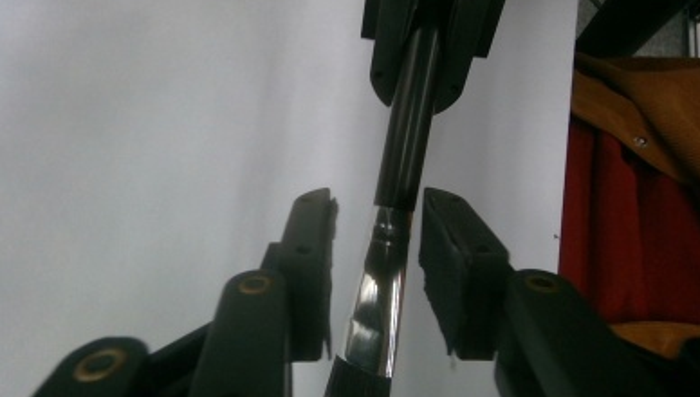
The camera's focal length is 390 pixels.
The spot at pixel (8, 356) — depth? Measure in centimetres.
14
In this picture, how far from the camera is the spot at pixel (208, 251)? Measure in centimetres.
17
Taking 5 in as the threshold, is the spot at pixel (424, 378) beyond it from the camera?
yep
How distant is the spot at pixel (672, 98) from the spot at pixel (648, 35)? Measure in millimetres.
182
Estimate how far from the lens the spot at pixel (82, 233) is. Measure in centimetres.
16
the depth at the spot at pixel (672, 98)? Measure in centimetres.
27
